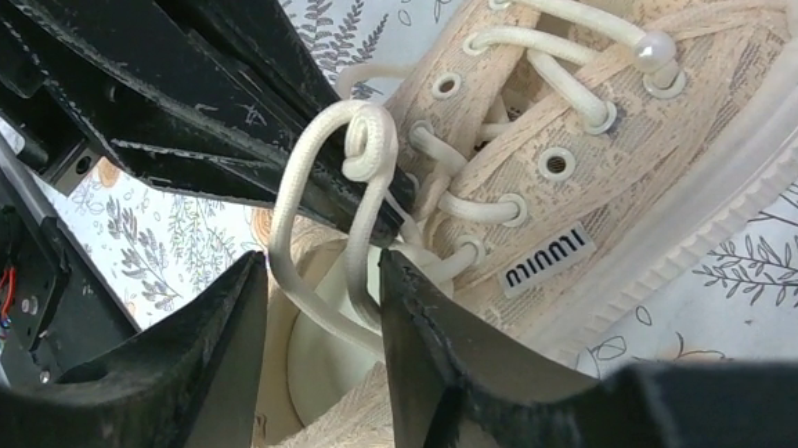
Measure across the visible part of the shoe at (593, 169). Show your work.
Actual span ≈ 9.5 cm
Endpoints: (452, 21), (687, 267)
Span in the image = √((687 - 452)² + (267 - 21)²) = 340 px
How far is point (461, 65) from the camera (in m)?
0.168
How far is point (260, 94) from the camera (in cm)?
13.7
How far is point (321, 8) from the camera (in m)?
0.297
